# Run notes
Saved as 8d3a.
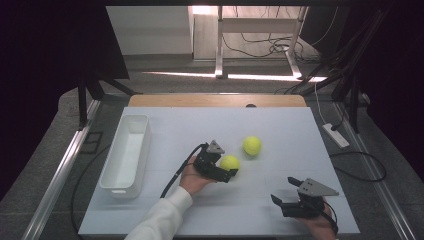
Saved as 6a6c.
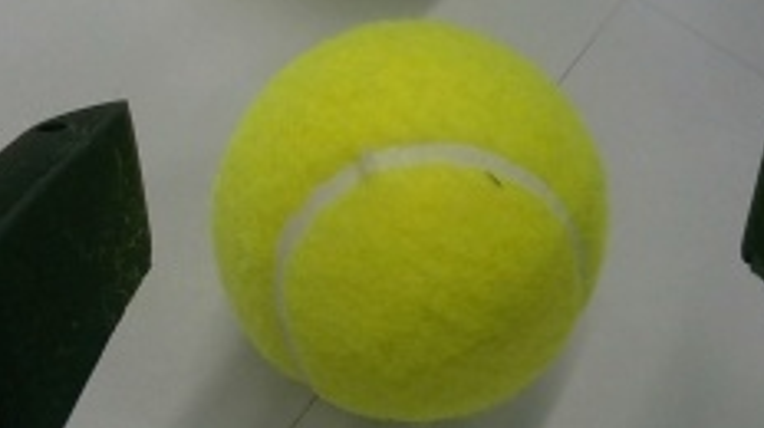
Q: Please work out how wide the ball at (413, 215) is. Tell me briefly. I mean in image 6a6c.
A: For the ball at (413, 215), the width is 5.8 cm.
